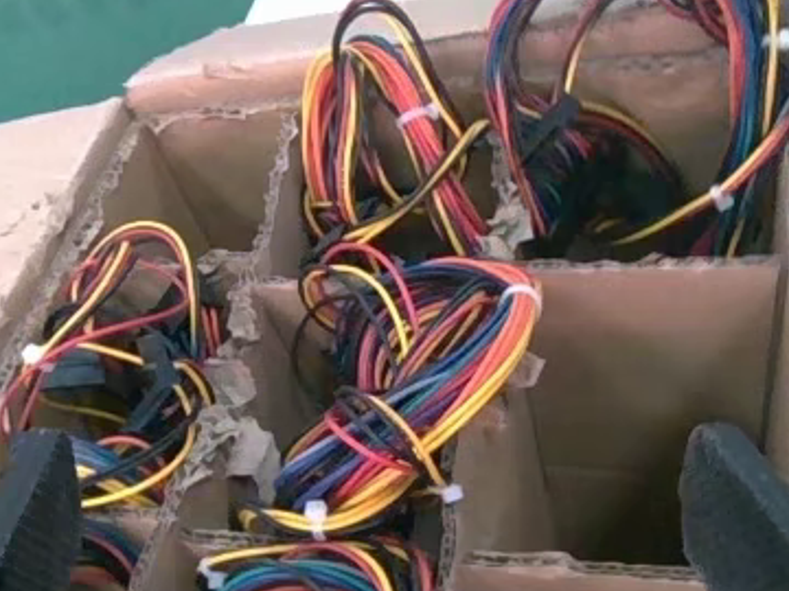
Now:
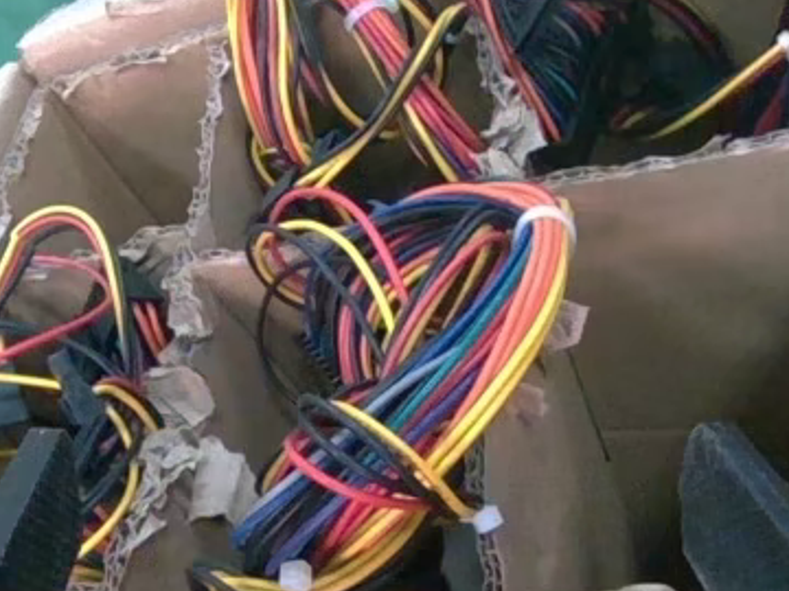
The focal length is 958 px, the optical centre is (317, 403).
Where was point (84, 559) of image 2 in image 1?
[145, 495]
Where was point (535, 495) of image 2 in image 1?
[487, 489]
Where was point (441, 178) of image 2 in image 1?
[452, 250]
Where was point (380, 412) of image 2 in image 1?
[390, 407]
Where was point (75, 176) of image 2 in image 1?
[153, 194]
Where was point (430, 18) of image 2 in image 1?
[461, 129]
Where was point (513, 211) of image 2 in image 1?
[502, 284]
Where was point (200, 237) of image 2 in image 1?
[260, 264]
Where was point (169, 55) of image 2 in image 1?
[248, 115]
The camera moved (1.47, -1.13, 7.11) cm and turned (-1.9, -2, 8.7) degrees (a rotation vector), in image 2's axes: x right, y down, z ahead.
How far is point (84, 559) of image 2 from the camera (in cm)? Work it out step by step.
In image 1: (145, 495)
Lens distortion: small
Corrected for the turn = (145, 495) rotated by (1.9, 2, -8.7) degrees = (193, 485)
Disparity in x = 193 − 84 = 109 px
Pixels from centre = 193 − 317 = -124 px
Depth = (focal length × move right − pixels from centre × move ahead) / disparity = (958 × 1.47 − (-124) × 7.11) / 109 = (1408.26 − (-881.64)) / 109 = 2289.9 / 109 = 21.0 cm
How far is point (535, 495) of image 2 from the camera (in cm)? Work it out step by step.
In image 1: (487, 489)
Lens distortion: small
Corrected for the turn = (487, 489) rotated by (1.9, 2, -8.7) degrees = (530, 428)
Disparity in y = 428 − 495 = -67 px
Pixels from centre = 428 − 403 = 25 px
Depth = (focal length × move down − pixels from centre × move ahead) / disparity = (958 × (-1.13) − 25 × 7.11) / (-67) = (-1082.54 − 177.75) / (-67) = -1260.29 / (-67) = 18.8 cm
